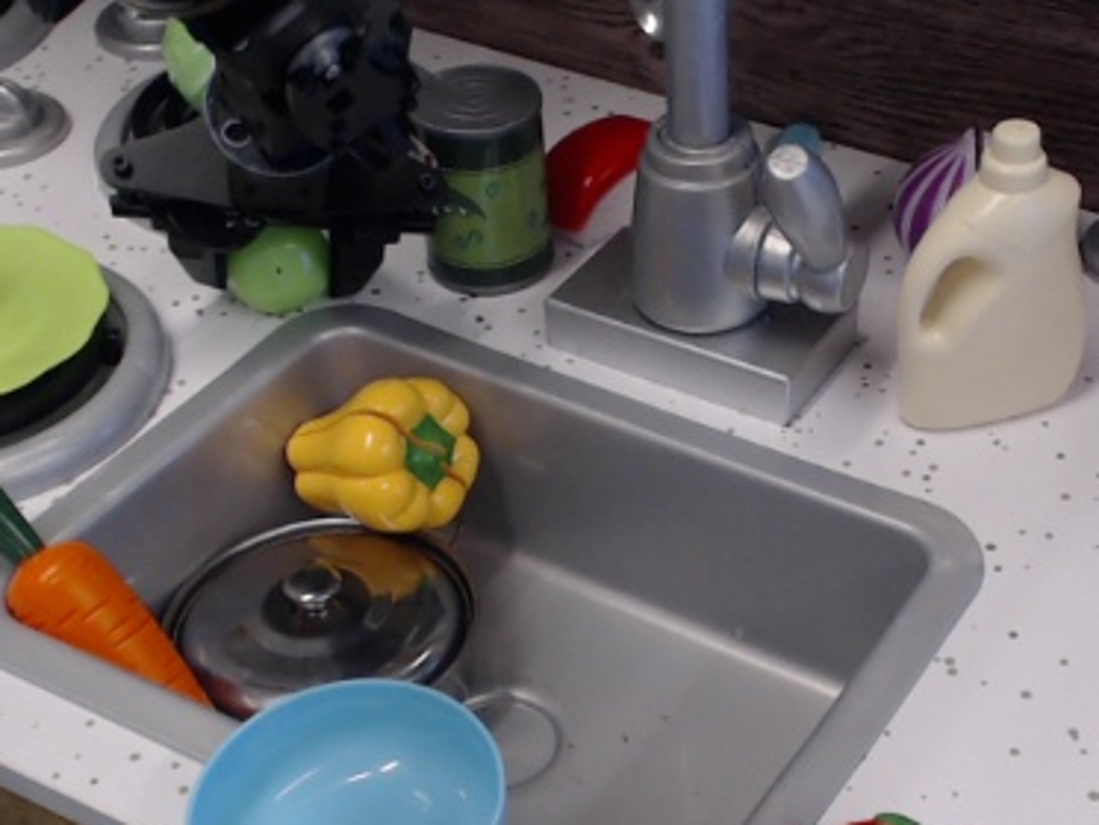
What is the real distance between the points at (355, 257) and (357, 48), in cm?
13.6
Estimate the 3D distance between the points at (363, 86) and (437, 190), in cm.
9.0
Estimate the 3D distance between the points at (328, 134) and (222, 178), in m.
0.077
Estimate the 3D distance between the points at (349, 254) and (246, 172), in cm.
7.2
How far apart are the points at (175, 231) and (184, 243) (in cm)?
0.7
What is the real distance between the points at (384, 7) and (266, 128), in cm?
4.6
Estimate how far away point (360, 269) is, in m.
0.592
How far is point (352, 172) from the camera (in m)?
0.558
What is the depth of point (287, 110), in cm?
47.5
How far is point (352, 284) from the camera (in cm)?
60.7
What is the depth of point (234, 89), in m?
0.493
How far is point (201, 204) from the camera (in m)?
0.547
